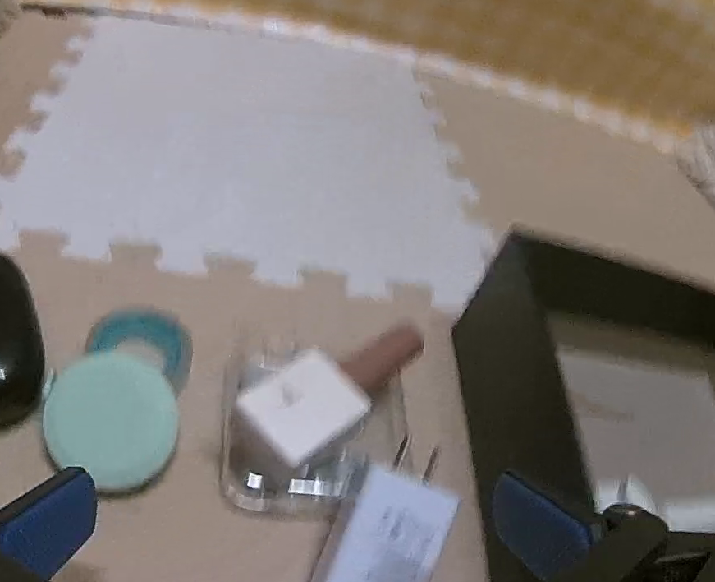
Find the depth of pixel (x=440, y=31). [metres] 0.51 m.
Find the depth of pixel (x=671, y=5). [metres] 0.47 m.
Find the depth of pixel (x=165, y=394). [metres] 0.20 m.
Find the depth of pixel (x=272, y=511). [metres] 0.21 m.
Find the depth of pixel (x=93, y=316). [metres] 0.25 m.
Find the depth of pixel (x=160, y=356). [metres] 0.24 m.
